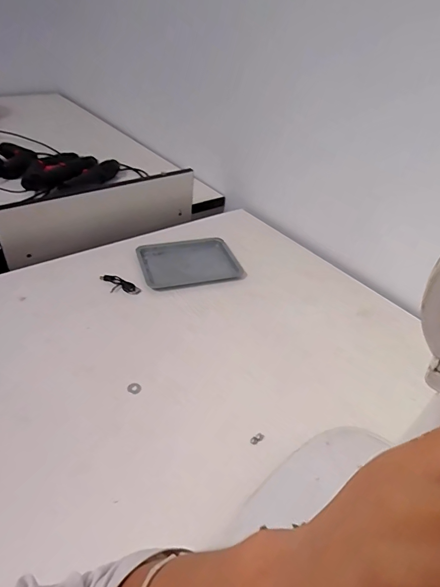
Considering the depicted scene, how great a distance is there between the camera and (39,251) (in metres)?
0.687

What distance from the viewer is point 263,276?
2.167 feet

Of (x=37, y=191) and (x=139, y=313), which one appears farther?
(x=37, y=191)

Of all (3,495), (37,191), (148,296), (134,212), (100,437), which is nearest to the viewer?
(3,495)

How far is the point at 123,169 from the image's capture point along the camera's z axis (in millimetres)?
959

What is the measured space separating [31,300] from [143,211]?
29.9 centimetres

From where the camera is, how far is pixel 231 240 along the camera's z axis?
739mm

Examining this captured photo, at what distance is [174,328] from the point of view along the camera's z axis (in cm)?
56.2

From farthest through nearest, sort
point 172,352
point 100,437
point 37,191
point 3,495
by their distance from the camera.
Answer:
point 37,191 → point 172,352 → point 100,437 → point 3,495

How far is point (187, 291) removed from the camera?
0.619 meters

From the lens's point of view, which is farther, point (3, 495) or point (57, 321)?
point (57, 321)

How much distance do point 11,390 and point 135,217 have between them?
1.398ft

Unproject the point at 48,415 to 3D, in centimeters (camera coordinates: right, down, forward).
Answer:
(-19.4, 13.7, 43.2)

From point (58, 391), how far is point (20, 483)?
0.330ft

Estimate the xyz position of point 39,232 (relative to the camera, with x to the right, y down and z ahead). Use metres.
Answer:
(-0.313, -0.106, 0.662)

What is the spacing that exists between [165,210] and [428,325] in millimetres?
699

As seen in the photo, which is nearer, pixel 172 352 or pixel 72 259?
pixel 172 352

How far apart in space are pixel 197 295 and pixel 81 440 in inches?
10.69

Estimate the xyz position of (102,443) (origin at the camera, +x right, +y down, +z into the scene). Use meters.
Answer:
(-0.132, 0.170, 0.434)

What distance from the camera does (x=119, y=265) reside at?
643 millimetres

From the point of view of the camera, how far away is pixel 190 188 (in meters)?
0.825

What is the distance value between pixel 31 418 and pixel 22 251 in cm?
34.5

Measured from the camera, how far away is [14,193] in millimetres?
812
